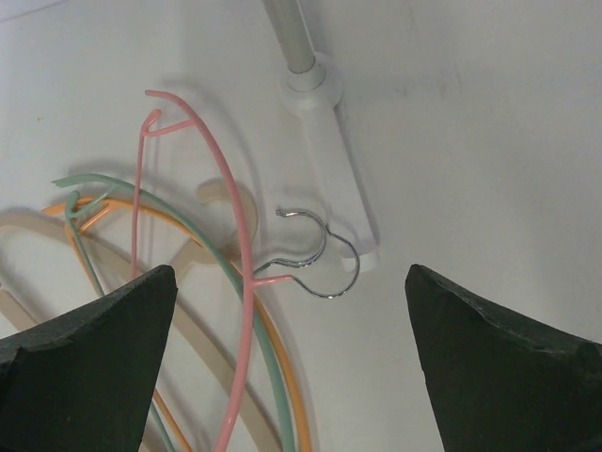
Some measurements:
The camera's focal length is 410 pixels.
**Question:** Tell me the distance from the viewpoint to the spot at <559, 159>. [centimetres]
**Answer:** The depth is 33 centimetres.

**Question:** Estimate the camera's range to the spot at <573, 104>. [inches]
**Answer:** Around 13 inches.

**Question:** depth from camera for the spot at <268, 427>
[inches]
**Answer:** Somewhere near 12 inches.

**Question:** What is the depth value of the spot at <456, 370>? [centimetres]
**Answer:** 10 centimetres from the camera.

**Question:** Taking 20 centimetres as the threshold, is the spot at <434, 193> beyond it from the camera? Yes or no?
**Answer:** yes

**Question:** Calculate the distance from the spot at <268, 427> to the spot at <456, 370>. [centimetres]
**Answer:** Just about 25 centimetres.

